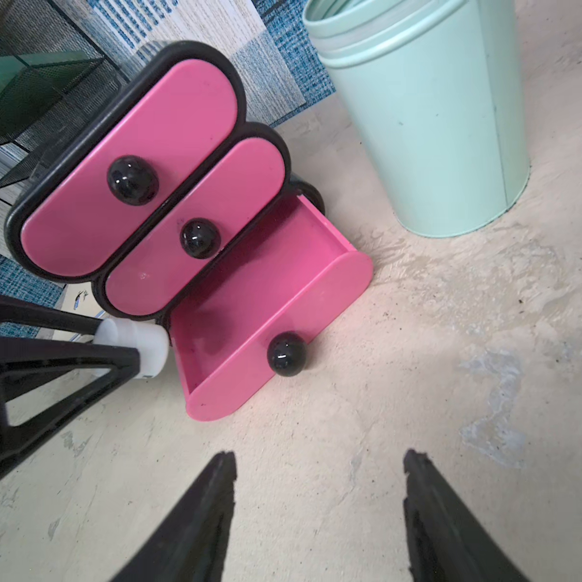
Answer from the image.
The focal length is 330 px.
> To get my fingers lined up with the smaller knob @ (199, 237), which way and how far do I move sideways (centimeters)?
From here, 9.4 centimeters to the left.
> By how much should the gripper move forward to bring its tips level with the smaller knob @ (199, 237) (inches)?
Around 7.0 inches to go.
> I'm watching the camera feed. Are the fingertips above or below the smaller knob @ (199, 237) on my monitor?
The fingertips appear below the smaller knob @ (199, 237) in the shot.
